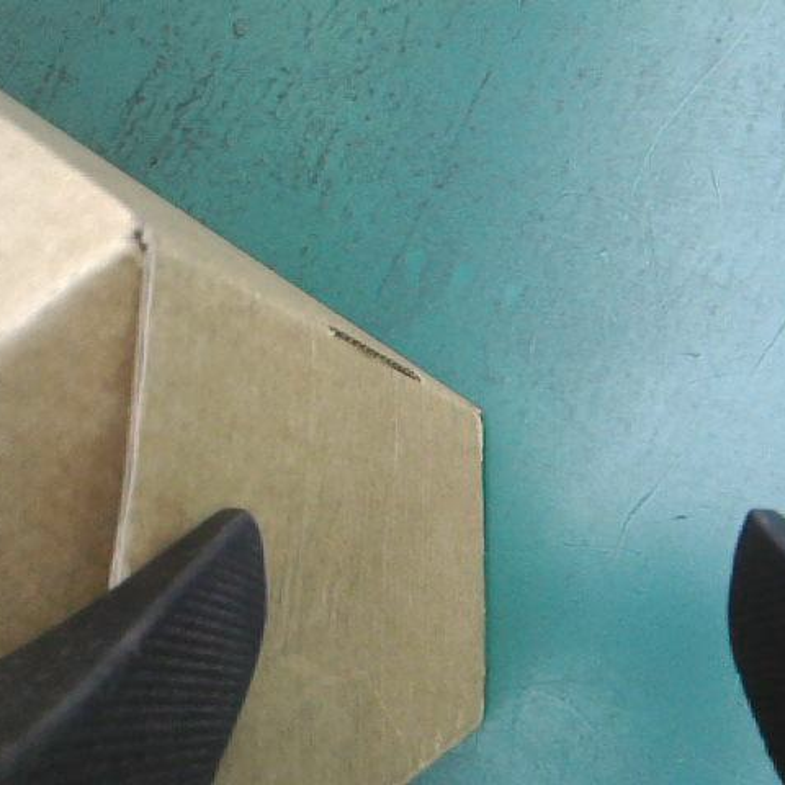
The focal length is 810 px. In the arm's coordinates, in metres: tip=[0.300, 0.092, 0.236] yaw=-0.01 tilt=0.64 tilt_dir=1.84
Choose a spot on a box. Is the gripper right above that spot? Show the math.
Box: pixel (152, 383)
Spot straight below the gripper: (576, 566)
Gap right in the image ≈ -0.044 m
Gap up in the image ≈ 0.025 m
Image right, in the arm's axes = (cos(yaw), sin(yaw)) = (cos(-0.01), sin(-0.01)) = (1.000, -0.010)
Image up, in the arm's axes = (-sin(yaw), cos(yaw)) = (0.010, 1.000)
Move = gap right * image right + gap up * image up = -0.044 * (1.000, -0.010) + 0.025 * (0.010, 1.000) = (-0.044, 0.025) m
New position = tip + move = (0.300, 0.092) + (-0.044, 0.025) = (0.256, 0.117) m
Distance to move = sqrt((-0.044)^2 + 0.025^2) = 0.051 m
Lined up (within 0.02 m)? 0.051 >= 0.02, so no
